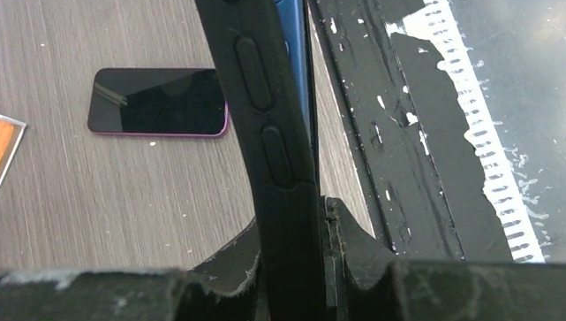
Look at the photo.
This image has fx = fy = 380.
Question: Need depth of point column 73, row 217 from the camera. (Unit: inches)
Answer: Approximately 15.6 inches

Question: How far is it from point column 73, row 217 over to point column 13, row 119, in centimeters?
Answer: Approximately 11.8 centimeters

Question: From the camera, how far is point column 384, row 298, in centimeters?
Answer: Approximately 4.0 centimeters

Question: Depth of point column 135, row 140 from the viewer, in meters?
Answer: Approximately 0.402 meters

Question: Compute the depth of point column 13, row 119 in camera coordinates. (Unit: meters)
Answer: Approximately 0.409 meters

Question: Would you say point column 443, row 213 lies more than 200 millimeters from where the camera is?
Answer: Yes

